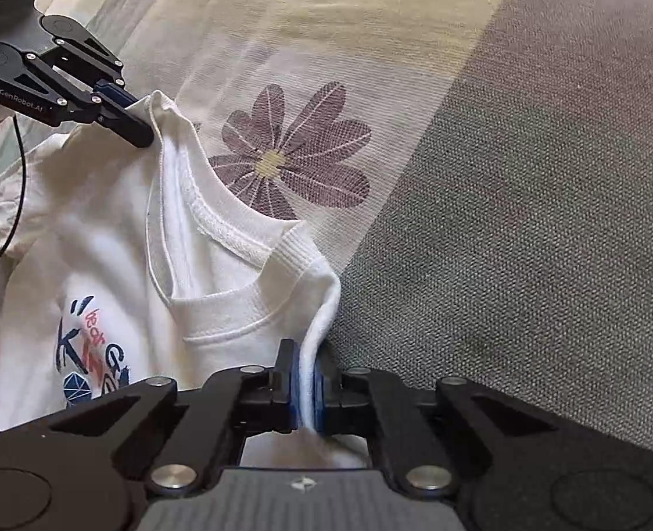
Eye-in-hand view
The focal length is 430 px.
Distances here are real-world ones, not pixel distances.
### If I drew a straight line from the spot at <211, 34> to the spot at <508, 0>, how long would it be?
They're about 20.6 cm apart.

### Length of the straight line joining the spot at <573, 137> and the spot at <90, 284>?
About 25.2 cm.

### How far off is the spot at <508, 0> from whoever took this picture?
It's roughly 15.1 cm from the lens.

